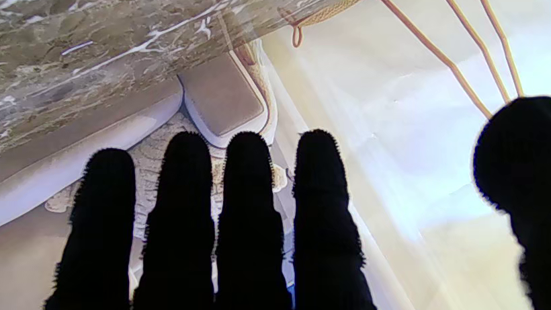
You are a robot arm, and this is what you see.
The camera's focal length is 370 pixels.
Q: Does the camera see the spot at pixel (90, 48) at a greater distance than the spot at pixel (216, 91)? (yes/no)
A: no
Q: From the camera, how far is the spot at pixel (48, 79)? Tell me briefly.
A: Somewhere near 11.7 in.
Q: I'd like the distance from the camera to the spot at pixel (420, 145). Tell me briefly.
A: Estimated at 24.0 in.
